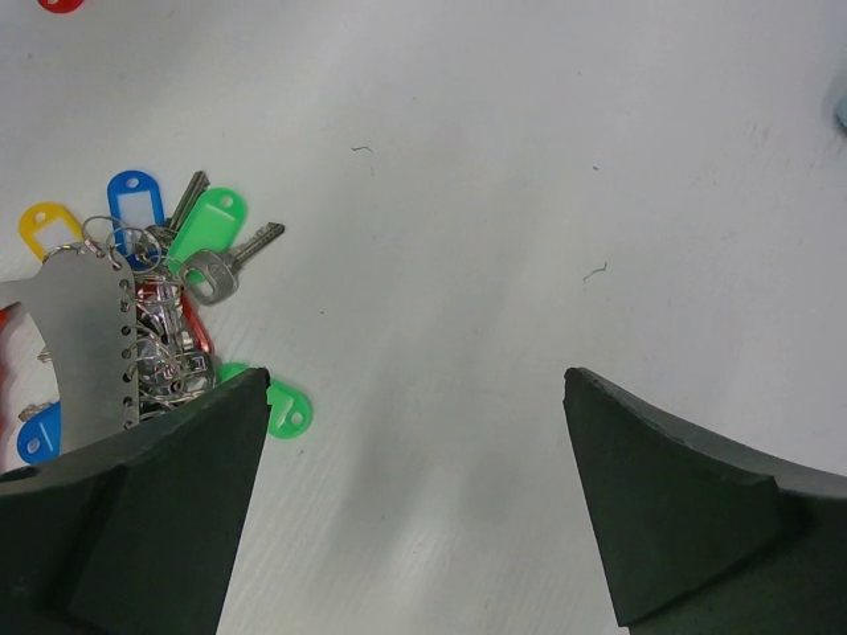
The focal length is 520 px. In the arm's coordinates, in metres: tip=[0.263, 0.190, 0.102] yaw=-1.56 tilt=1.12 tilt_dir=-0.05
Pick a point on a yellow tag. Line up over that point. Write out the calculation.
Yellow tag: at (48, 228)
Going straight down, the gripper lands at: (394, 400)
Error right in the image: about -0.160 m
Error up in the image: about 0.076 m
Image right, in the arm's axes = (cos(yaw), sin(yaw)) = (cos(-1.56), sin(-1.56)) = (0.011, -1.000)
Image up, in the arm's axes = (-sin(yaw), cos(yaw)) = (1.000, 0.011)
Move = error right * image right + error up * image up = -0.160 * (0.011, -1.000) + 0.076 * (1.000, 0.011) = (0.074, 0.161) m
Target = tip + move = (0.263, 0.190) + (0.074, 0.161) = (0.337, 0.351) m
Length of the move = sqrt(0.074^2 + 0.161^2) = 0.177 m
Lined up already (within 0.02 m)? 0.177 >= 0.02, so no
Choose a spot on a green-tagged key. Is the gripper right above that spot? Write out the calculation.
Green-tagged key: at (213, 224)
Going straight down, the gripper lands at: (394, 400)
Error right in the image: about -0.086 m
Error up in the image: about 0.080 m
Image right, in the arm's axes = (cos(yaw), sin(yaw)) = (cos(-1.56), sin(-1.56)) = (0.011, -1.000)
Image up, in the arm's axes = (-sin(yaw), cos(yaw)) = (1.000, 0.011)
Move = error right * image right + error up * image up = -0.086 * (0.011, -1.000) + 0.080 * (1.000, 0.011) = (0.079, 0.087) m
Target = tip + move = (0.263, 0.190) + (0.079, 0.087) = (0.342, 0.277) m
Length of the move = sqrt(0.079^2 + 0.087^2) = 0.118 m
Lined up (within 0.02 m)? 0.118 >= 0.02, so no
